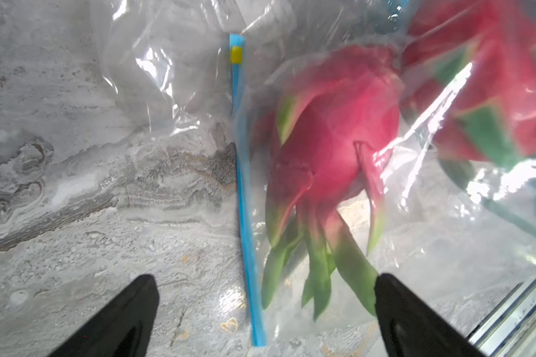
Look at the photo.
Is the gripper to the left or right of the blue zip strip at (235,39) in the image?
right

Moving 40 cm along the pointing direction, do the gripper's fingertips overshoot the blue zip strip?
yes

